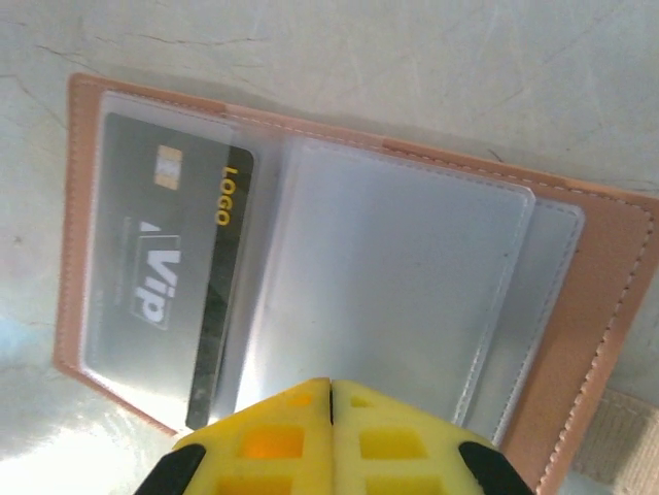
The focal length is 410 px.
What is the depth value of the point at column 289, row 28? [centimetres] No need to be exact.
around 10 cm
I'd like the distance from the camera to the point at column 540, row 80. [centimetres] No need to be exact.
around 8 cm
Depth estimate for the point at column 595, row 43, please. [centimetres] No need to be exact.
around 8 cm
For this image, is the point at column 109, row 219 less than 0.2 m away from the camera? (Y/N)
Y
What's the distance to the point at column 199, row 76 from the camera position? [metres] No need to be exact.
around 0.11 m
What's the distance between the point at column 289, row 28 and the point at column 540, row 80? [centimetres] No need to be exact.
around 6 cm
